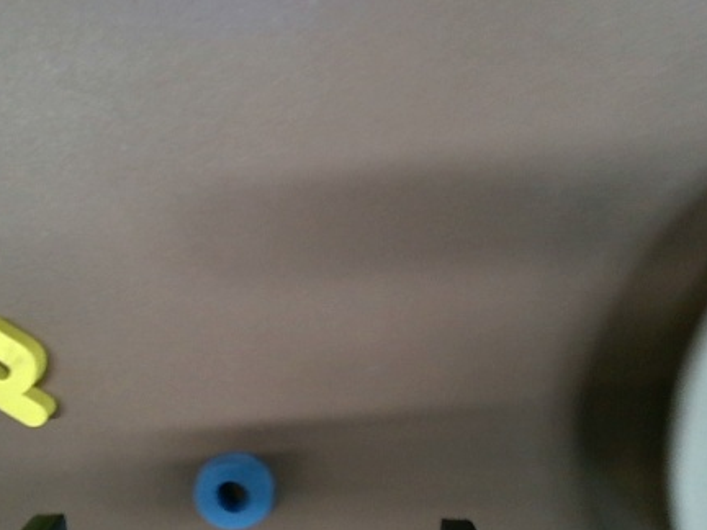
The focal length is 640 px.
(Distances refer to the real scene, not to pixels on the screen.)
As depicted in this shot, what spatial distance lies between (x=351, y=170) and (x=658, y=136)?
8.8cm

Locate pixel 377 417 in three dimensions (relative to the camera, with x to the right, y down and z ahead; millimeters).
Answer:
(7, 49, 203)

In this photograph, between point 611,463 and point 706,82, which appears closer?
point 706,82

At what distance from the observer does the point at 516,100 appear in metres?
0.186

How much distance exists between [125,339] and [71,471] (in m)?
0.052

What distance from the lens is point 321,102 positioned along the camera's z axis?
18.3 cm

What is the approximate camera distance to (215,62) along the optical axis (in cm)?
17.9

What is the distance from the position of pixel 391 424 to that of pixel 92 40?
146mm

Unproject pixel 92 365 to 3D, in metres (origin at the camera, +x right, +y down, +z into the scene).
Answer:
(-0.083, 0.032, 0.194)

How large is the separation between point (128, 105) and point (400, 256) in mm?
91

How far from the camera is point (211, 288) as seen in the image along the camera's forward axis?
19.2cm

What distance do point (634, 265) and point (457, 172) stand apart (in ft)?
0.200

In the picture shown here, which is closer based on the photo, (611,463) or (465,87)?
(465,87)

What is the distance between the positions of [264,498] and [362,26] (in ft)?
0.479

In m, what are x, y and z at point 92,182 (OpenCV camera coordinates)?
(-0.077, -0.025, 0.183)

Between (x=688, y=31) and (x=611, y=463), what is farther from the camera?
(x=611, y=463)

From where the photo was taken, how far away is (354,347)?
19.8 cm

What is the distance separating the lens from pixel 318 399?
0.201 meters

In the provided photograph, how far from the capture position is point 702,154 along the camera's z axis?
0.192 metres

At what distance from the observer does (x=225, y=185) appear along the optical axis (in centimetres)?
18.6

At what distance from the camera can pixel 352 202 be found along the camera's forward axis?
0.189 m
